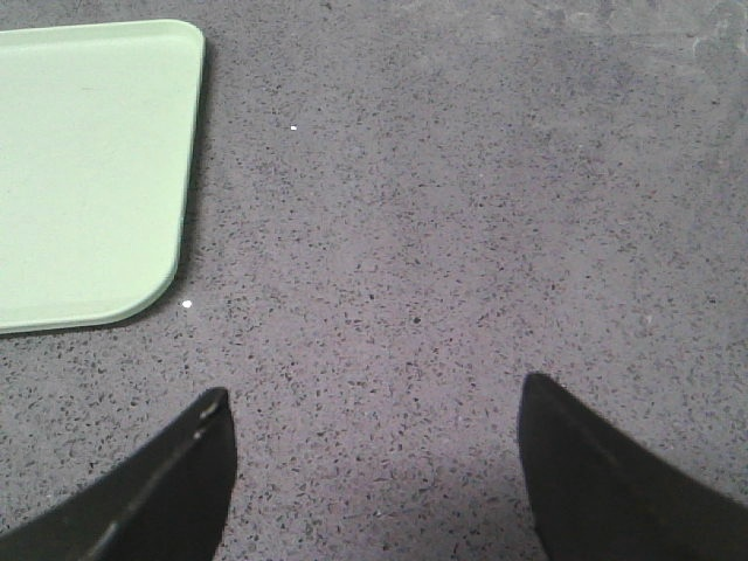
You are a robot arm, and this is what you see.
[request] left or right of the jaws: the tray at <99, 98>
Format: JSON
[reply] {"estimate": "left"}
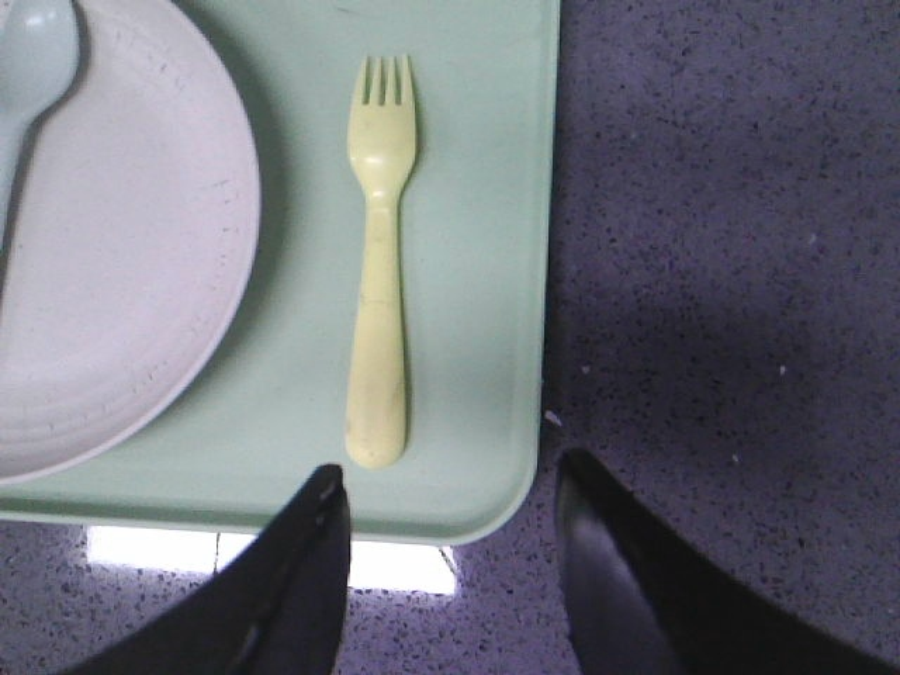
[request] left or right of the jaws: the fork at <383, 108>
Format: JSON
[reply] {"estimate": "left"}
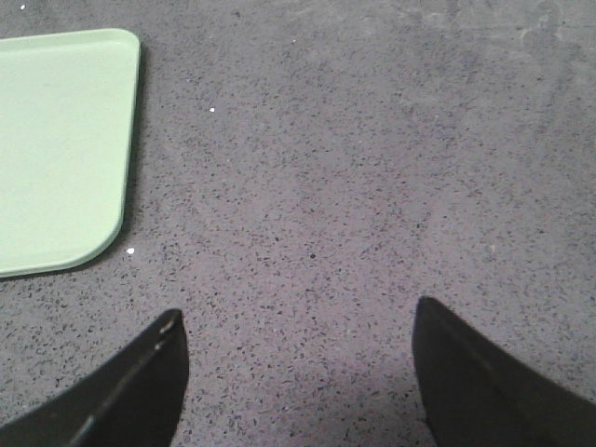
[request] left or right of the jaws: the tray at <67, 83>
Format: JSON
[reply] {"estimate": "left"}
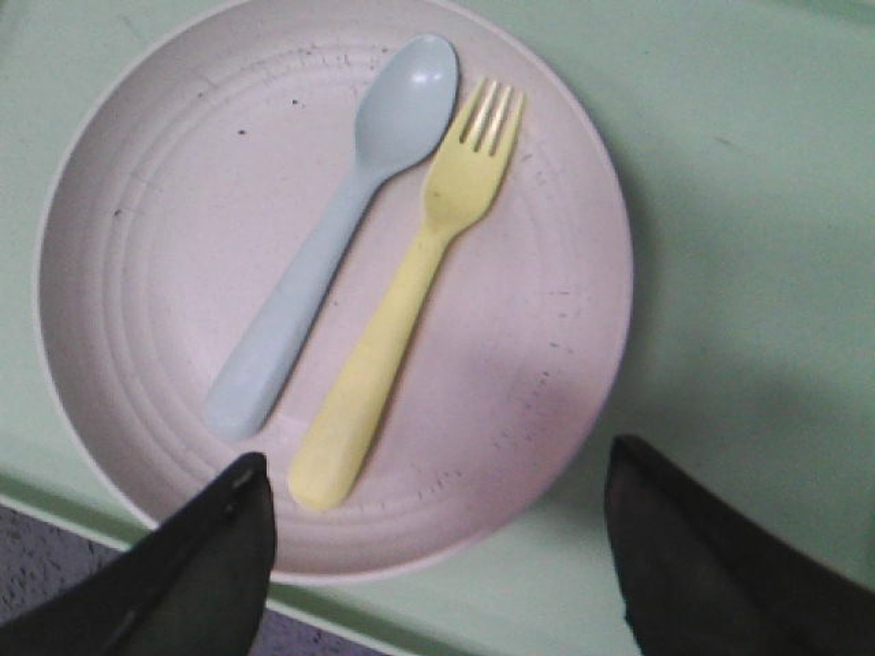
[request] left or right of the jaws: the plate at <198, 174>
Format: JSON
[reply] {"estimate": "left"}
